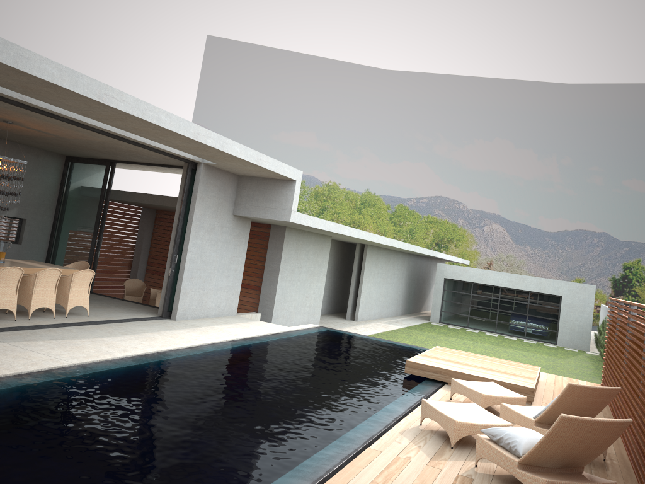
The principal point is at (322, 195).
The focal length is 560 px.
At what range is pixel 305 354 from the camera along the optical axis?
9.75 metres

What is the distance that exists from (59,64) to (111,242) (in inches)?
430

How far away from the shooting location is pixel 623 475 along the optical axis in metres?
5.70

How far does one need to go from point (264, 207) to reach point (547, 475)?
870 cm

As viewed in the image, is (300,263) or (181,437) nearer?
(181,437)

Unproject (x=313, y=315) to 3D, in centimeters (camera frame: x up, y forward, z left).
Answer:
(-378, 1752, 29)

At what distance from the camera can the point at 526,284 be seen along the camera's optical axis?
974 inches

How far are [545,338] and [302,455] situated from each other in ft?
72.3

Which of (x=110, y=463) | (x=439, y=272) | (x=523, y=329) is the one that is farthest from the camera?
(x=439, y=272)

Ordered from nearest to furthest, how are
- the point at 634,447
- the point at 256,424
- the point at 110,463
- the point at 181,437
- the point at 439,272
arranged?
the point at 110,463, the point at 181,437, the point at 256,424, the point at 634,447, the point at 439,272

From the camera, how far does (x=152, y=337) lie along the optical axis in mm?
9217

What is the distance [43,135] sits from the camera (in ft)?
36.0

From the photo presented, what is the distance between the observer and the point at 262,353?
927cm

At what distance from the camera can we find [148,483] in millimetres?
3980

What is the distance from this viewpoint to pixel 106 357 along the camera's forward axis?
742 cm

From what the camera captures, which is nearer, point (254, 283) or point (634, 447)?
point (634, 447)

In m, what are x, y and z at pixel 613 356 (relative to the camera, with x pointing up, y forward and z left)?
(-2.68, 9.28, -4.84)

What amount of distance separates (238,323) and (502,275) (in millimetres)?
16474

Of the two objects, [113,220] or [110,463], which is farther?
[113,220]

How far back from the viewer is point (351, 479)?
456 centimetres

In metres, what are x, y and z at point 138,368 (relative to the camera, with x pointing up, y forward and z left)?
(-2.22, 7.13, 2.36)

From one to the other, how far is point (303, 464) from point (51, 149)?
1104cm

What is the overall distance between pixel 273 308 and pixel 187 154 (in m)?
5.71
